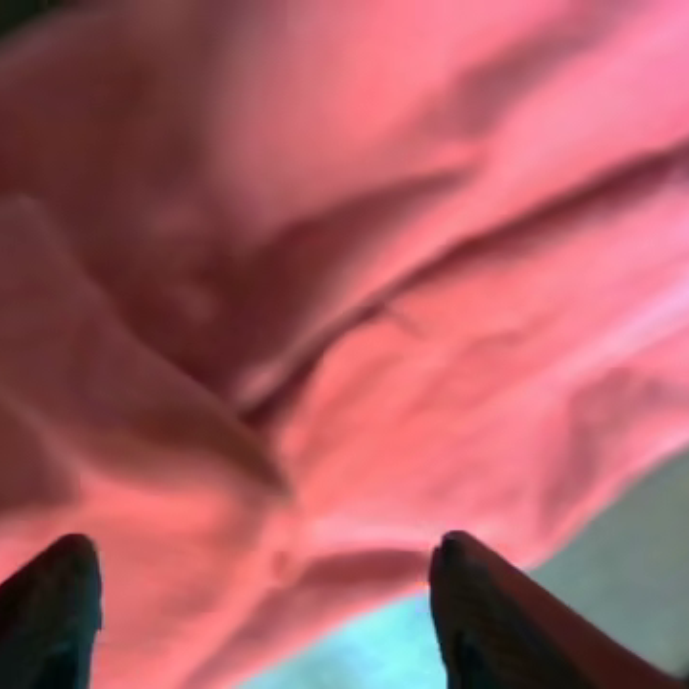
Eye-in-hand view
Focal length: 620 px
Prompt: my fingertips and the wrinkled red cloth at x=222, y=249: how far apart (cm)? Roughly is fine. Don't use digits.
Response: Seven centimetres

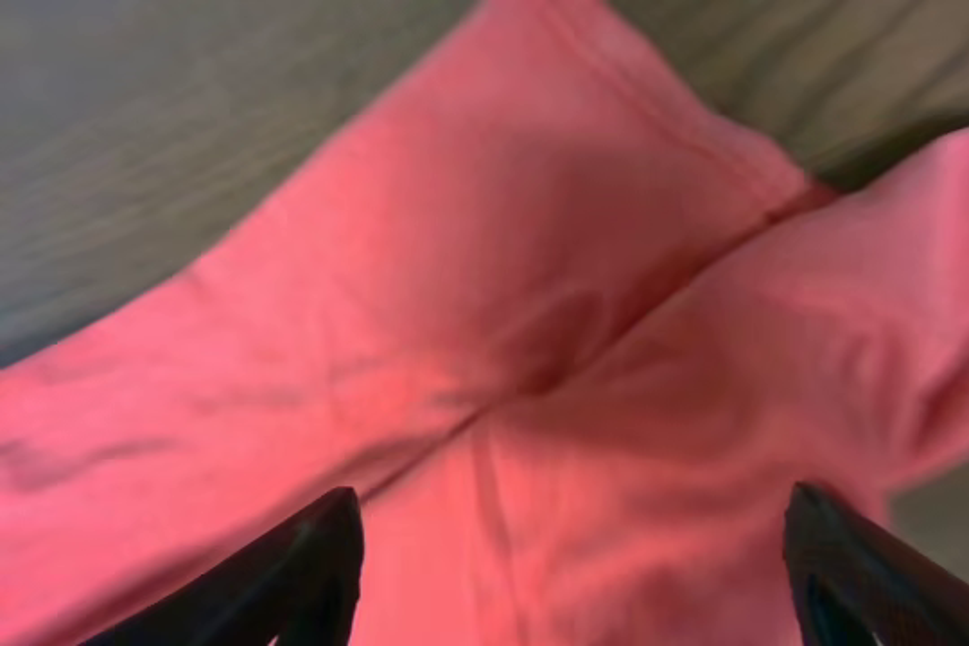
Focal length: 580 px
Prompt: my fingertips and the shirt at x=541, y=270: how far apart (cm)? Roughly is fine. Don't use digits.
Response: Twelve centimetres

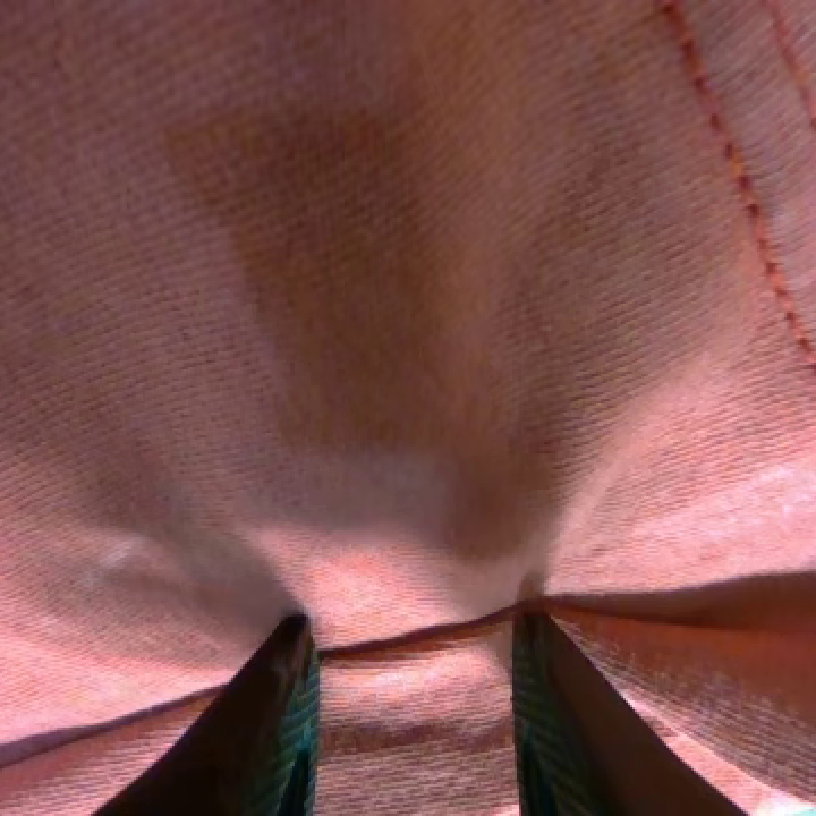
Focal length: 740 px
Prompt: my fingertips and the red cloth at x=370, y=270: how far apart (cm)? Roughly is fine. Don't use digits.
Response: Five centimetres

